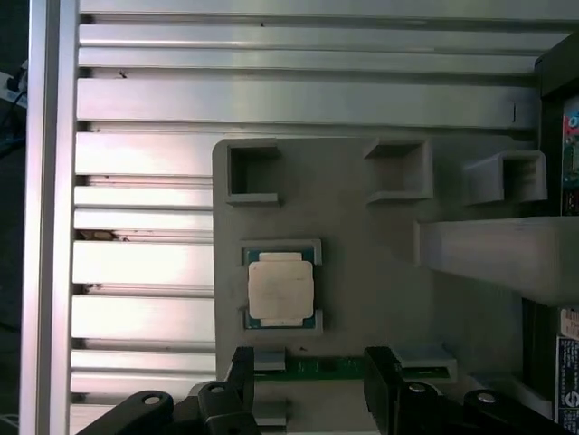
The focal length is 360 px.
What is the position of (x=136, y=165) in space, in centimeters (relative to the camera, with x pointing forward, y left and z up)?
(26.0, 11.0, 4.2)

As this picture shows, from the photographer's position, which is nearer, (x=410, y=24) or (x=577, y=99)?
(x=577, y=99)

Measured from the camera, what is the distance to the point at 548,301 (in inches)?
4.59

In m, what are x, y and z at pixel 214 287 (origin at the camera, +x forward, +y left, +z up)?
(0.251, 0.051, -0.045)

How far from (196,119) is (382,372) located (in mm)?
210

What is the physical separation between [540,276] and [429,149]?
114 mm

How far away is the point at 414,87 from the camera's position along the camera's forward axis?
25.8cm

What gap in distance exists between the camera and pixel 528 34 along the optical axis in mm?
257

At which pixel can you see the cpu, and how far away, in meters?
[281, 285], 0.236 meters

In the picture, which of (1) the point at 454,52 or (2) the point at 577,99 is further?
(1) the point at 454,52

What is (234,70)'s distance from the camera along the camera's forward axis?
0.260 meters

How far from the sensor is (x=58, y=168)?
25.9 cm

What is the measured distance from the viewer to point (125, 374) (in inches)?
10.20

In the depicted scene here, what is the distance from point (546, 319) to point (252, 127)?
24.3cm

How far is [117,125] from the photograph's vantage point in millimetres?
261

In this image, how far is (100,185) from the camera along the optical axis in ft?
0.858

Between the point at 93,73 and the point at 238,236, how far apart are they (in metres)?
0.164
